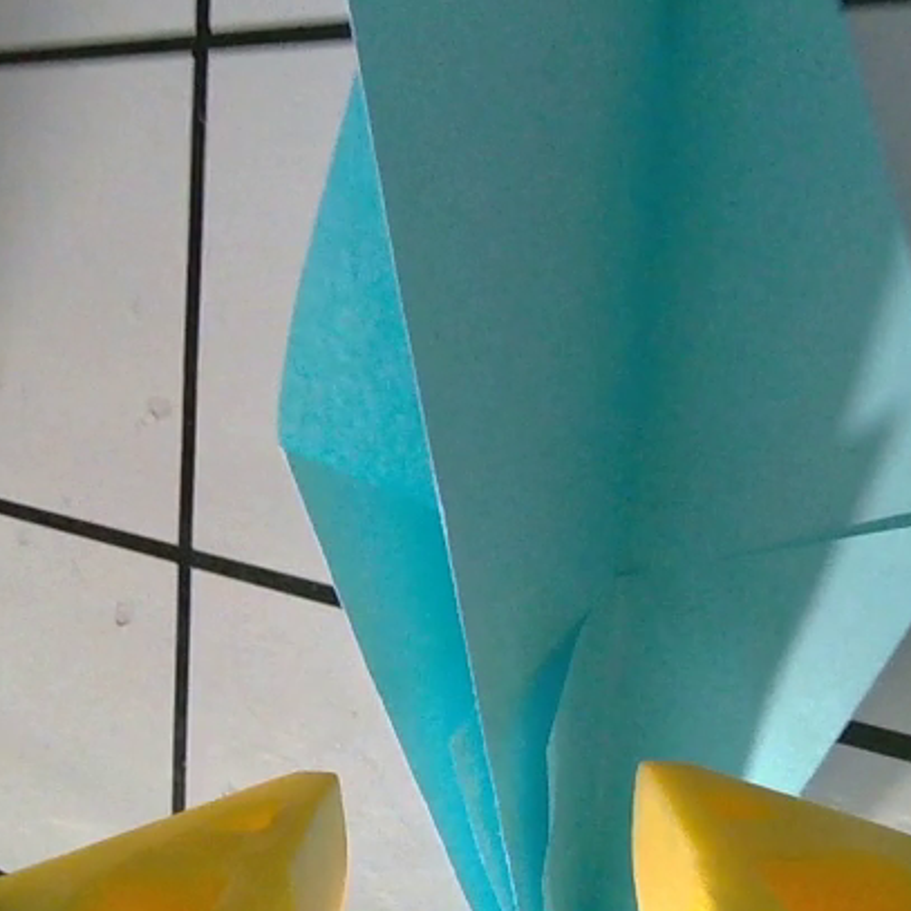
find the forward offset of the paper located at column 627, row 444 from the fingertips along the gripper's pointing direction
0.047 m.
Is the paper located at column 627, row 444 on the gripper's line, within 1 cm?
No.
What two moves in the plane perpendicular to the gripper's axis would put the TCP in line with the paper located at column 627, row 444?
0.021 m right, then 0.022 m up.
